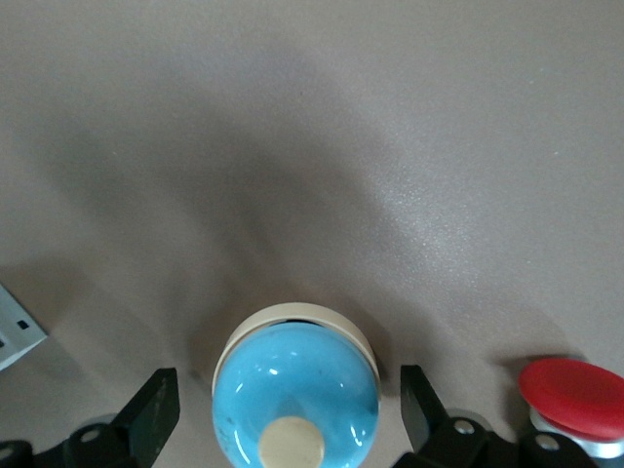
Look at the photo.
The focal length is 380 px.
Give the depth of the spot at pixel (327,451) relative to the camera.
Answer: 11.5 cm
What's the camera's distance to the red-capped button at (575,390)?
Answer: 12.8 cm
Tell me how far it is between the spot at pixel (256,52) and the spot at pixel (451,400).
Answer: 15.3 cm
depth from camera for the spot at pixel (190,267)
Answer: 14.4 cm
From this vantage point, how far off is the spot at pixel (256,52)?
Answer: 13.1 cm
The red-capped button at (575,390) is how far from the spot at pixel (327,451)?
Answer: 8.8 cm
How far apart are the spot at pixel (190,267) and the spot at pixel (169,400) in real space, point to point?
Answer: 5.0 cm
